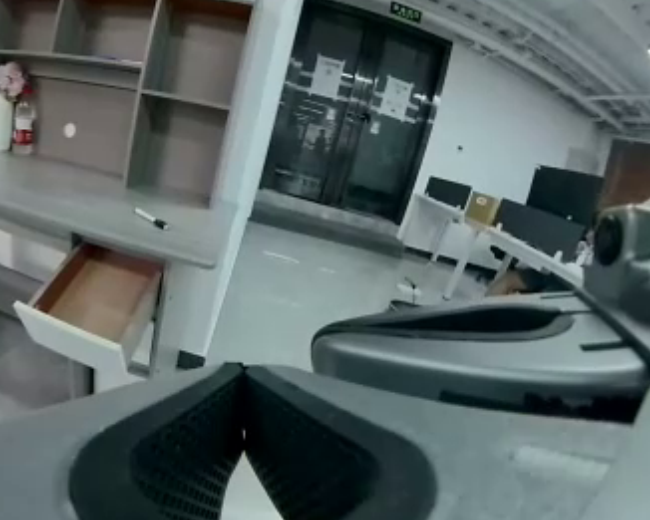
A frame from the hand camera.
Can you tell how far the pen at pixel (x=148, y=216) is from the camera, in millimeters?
554 mm.
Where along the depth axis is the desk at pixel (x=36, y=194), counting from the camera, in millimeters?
445 mm.
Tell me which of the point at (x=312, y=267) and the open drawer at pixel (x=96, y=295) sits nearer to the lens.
The open drawer at pixel (x=96, y=295).
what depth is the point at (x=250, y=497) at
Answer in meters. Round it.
0.80 m.
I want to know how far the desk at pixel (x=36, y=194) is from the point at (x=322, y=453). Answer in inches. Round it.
29 in.
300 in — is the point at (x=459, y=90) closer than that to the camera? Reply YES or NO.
YES.
